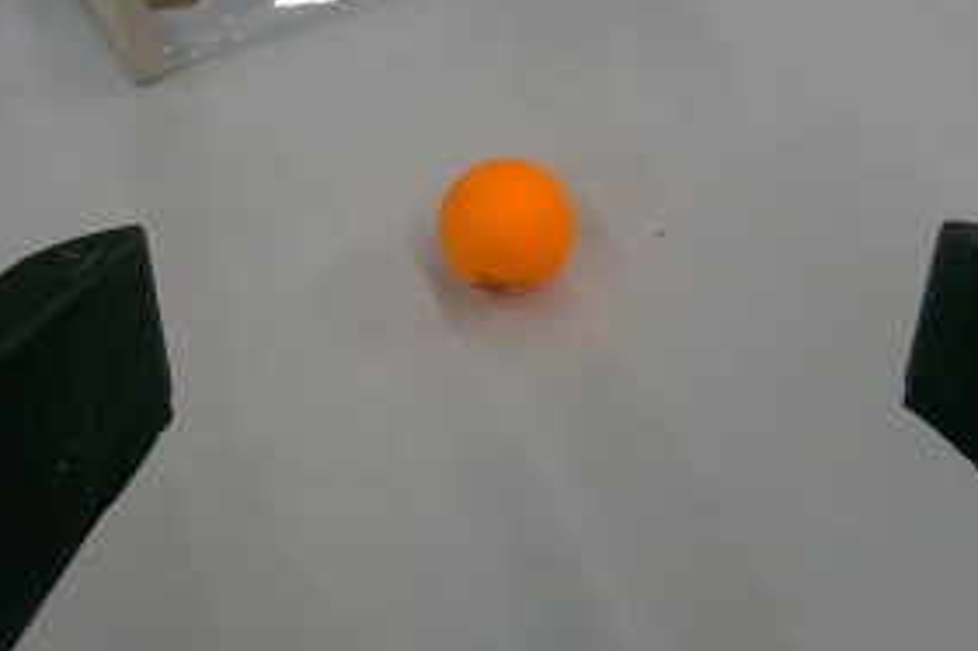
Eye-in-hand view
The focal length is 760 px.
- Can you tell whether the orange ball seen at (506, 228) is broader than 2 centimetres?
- yes
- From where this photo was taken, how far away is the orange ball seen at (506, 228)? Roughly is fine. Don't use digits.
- twenty-one centimetres
